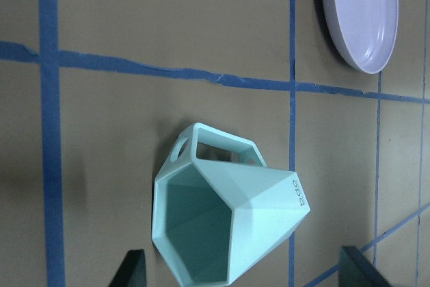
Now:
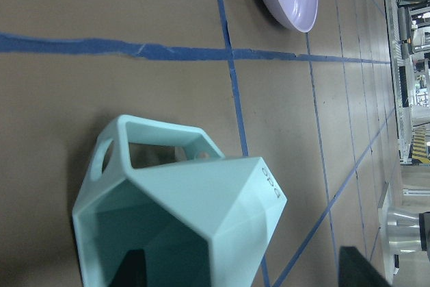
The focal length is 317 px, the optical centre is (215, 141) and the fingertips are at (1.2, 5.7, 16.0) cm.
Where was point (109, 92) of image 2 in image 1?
[192, 106]
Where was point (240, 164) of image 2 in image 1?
[275, 173]
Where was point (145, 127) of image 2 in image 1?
[212, 133]
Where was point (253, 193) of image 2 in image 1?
[278, 194]
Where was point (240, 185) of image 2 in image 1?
[268, 186]
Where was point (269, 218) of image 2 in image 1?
[287, 216]
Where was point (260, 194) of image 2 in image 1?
[284, 197]
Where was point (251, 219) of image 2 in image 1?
[270, 210]
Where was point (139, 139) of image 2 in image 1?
[205, 141]
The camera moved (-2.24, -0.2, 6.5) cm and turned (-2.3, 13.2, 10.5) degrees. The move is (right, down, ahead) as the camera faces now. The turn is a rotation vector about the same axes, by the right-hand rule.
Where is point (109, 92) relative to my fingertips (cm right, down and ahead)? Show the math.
In image 1: (192, 106)
Lens distortion: small
Corrected for the turn = (192, 106) rotated by (2.3, -13.2, -10.5) degrees = (108, 103)
Disparity in y = 103 - 92 = 11 px
Pixels from centre = 103 - 141 = -38 px
Depth = (focal length × move down - pixels from centre × move ahead) / disparity = (317 × (-0.2) - (-38) × 6.5) / 11 = (-63.4 - (-247)) / 11 = 183.6 / 11 = 16.7 cm
Right of the camera = (x - centre x) × depth / focal length = (109 - 215) × 16.7 / 317 = -5.6 cm
Down from the camera = (y - centre y) × depth / focal length = (92 - 141) × 16.7 / 317 = -2.6 cm
Offset = (right, down, depth) - fingertips = (-5.6, -2.6, 16.7) - (1.2, 5.7, 16.0) = (-6.8, -8.3, 0.7) cm
Between the fingers? no
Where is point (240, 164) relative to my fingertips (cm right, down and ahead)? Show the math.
In image 1: (275, 173)
Lens distortion: small
Corrected for the turn = (275, 173) rotated by (2.3, -13.2, -10.5) degrees = (205, 155)
Disparity in x = 205 - 240 = -35 px
Pixels from centre = 205 - 215 = -10 px
Depth = (focal length × move right - pixels from centre × move ahead) / disparity = (317 × (-2.24) - (-10) × 6.5) / (-35) = (-710.08 - (-65)) / (-35) = -645.08 / (-35) = 18.4 cm
Right of the camera = (x - centre x) × depth / focal length = (240 - 215) × 18.4 / 317 = 1.5 cm
Down from the camera = (y - centre y) × depth / focal length = (164 - 141) × 18.4 / 317 = 1.3 cm
Offset = (right, down, depth) - fingertips = (1.5, 1.3, 18.4) - (1.2, 5.7, 16.0) = (0.3, -4.4, 2.4) cm
Between the fingers? no
